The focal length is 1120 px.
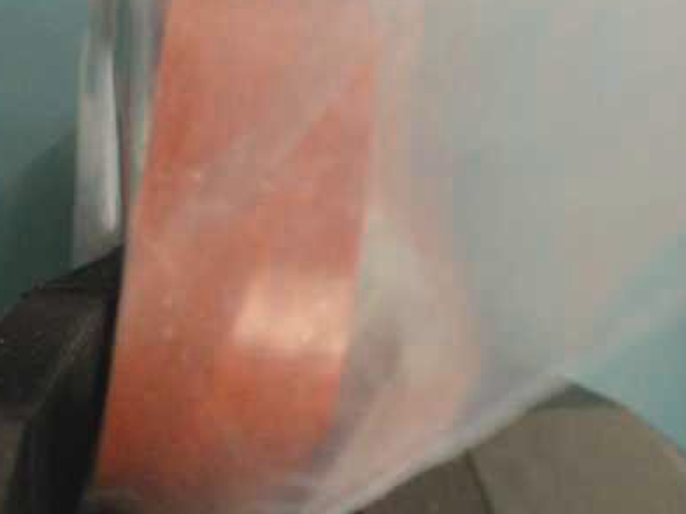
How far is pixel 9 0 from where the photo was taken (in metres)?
0.20

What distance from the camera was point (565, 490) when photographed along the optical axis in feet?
0.26

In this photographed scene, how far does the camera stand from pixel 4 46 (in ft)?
0.65

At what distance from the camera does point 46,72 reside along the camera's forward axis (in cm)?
19.7

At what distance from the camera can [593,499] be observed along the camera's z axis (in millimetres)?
79

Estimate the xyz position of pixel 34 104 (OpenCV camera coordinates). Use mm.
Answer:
(-55, -27, 194)

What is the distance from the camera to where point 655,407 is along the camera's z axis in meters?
0.20

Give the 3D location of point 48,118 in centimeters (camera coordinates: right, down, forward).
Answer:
(-5.2, -2.5, 19.4)

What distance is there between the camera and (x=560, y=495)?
0.261ft

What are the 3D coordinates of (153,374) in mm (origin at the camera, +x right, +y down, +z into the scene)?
(-17, 11, 101)

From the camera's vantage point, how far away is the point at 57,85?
19.7cm

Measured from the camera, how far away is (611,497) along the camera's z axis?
0.08 m
